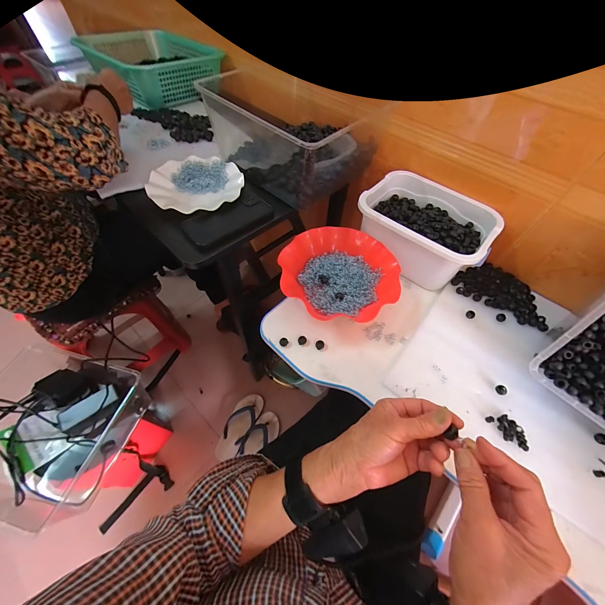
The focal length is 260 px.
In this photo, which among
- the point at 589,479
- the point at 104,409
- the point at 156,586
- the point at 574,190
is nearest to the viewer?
the point at 156,586

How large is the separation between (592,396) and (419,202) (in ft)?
1.489

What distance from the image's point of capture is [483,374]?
454 mm

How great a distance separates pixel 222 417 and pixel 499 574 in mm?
989

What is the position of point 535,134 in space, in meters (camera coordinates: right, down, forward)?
(0.385, -0.278, 0.436)

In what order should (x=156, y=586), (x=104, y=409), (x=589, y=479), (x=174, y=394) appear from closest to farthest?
(x=156, y=586) < (x=589, y=479) < (x=104, y=409) < (x=174, y=394)

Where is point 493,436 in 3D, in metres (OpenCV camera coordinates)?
(0.287, 0.201, 0.395)

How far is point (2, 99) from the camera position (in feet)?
1.134

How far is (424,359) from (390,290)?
0.445ft

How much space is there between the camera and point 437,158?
22.21 inches

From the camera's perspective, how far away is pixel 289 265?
501 mm

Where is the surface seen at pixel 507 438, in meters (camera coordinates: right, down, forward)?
(0.307, 0.204, 0.395)

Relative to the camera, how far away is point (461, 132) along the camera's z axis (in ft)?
1.630

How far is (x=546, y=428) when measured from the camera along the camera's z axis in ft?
1.331

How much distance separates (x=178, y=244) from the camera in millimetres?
464

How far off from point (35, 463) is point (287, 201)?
0.819m

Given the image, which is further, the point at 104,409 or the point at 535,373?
the point at 104,409

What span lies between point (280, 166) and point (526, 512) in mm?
588

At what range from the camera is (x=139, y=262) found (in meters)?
0.758

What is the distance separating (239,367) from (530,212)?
39.41 inches

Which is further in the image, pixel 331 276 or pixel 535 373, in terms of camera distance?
pixel 331 276

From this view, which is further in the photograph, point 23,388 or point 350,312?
point 23,388

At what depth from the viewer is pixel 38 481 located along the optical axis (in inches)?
24.19
